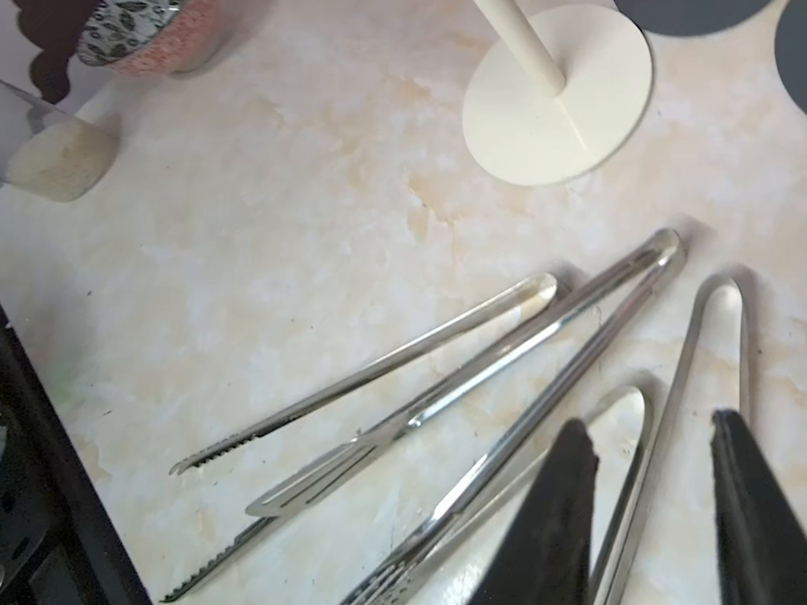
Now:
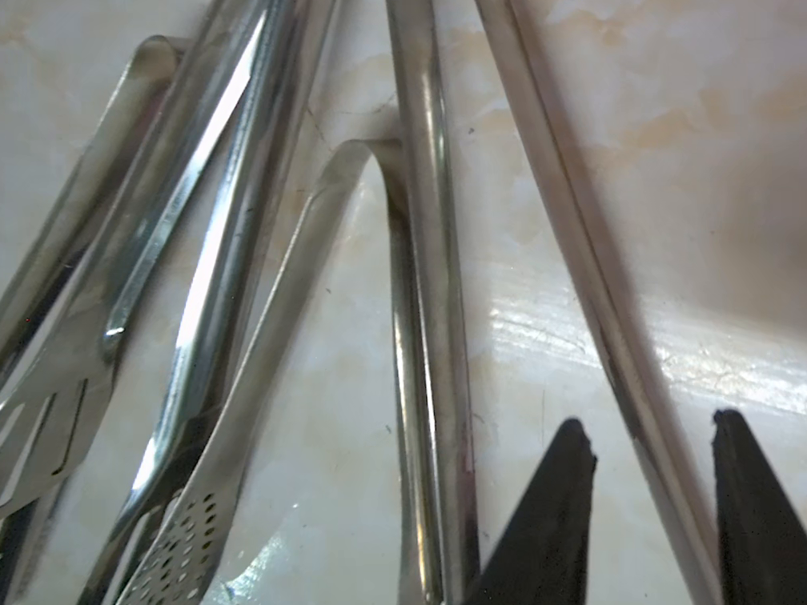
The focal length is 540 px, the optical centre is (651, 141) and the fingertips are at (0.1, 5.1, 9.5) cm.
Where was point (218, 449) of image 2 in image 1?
[438, 549]
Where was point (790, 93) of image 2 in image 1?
out of view
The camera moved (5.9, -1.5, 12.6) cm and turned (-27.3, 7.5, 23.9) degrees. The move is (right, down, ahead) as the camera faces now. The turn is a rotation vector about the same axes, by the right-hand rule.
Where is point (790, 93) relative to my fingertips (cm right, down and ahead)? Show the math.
In image 1: out of view, so can't triangulate
Depth by eye ~ 13.8 cm
Right of the camera = (x - centre x) * depth / focal length = (790 - 651) * 13.8 / 540 = 3.6 cm
Down from the camera = (y - centre y) * depth / focal length = (93 - 141) * 13.8 / 540 = -1.2 cm
From the fingertips = (right, down, depth) - fingertips = (3.6, -1.2, 13.8) - (0.1, 5.1, 9.5) = (3.5, -6.3, 4.3) cm
Between the fingers? no
